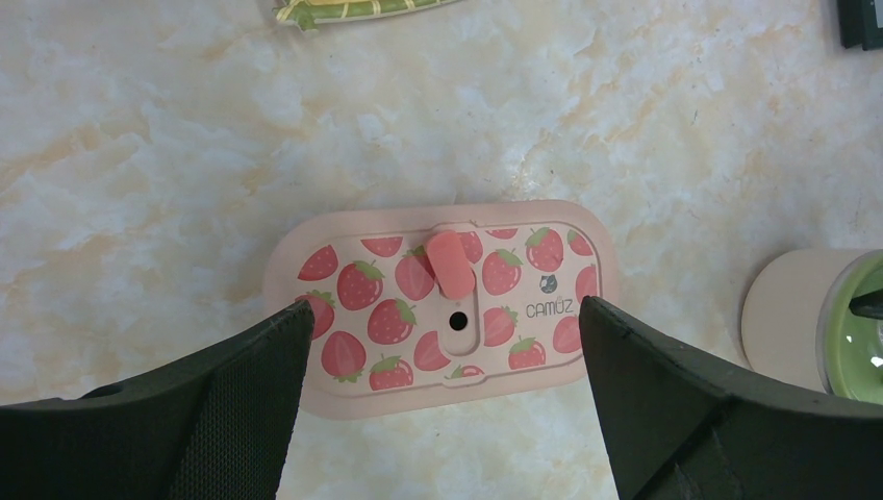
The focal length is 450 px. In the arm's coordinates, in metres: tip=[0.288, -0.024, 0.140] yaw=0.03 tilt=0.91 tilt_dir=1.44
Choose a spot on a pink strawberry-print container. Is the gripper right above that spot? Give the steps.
Pink strawberry-print container: at (412, 349)
Spot straight below the gripper: (416, 291)
Offset right in the picture ≈ -0.002 m
Offset up in the picture ≈ -0.029 m
Picture right, in the arm's axes = (cos(yaw), sin(yaw)) = (cos(0.03), sin(0.03)) = (1.000, 0.030)
Picture up, in the arm's axes = (-sin(yaw), cos(yaw)) = (-0.030, 1.000)
Move = offset right × picture right + offset up × picture up = -0.002 × (1.000, 0.030) + (-0.029) × (-0.030, 1.000) = (-0.001, -0.029) m
Goal = tip + move = (0.288, -0.024) + (-0.001, -0.029) = (0.287, -0.053) m
Length of the move = √((-0.001)² + (-0.029)²) = 0.029 m
Lined up (within 0.02 m)? 0.029 ≥ 0.02, so no
